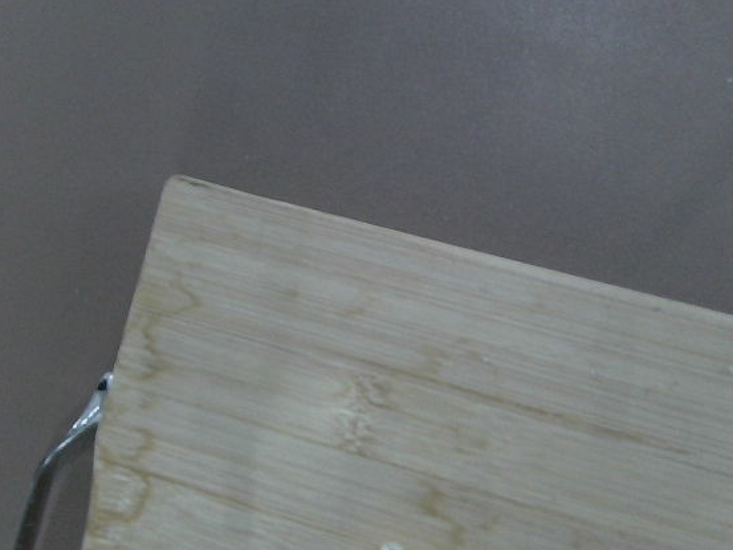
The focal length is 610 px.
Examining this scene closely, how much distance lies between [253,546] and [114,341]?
7.9 cm

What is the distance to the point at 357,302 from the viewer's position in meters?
0.179

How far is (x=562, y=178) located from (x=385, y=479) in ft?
0.347

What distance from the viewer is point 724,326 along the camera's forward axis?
17.1cm

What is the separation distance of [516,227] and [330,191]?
60 mm

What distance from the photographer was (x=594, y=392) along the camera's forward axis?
0.173m

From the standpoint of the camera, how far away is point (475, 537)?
0.172 metres

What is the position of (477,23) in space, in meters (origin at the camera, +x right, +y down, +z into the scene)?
(0.035, -0.080, 0.198)

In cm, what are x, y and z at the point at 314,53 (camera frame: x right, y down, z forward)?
(-1.7, -7.2, 20.1)

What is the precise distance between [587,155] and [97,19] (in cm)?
16.8

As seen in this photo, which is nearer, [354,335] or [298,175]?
[354,335]

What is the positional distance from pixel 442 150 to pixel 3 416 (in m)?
0.168

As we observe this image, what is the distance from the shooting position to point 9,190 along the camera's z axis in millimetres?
206

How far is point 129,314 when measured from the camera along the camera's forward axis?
18.3 cm

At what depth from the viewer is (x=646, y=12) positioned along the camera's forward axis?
0.635 feet

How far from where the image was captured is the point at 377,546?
6.82 inches

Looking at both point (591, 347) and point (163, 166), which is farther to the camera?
point (163, 166)

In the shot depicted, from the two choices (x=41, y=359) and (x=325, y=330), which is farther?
(x=41, y=359)

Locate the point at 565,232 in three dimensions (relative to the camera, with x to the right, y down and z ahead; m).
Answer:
(0.061, -0.013, 0.190)

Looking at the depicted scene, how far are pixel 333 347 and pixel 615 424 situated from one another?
0.269 ft

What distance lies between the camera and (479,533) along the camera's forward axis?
0.172 m
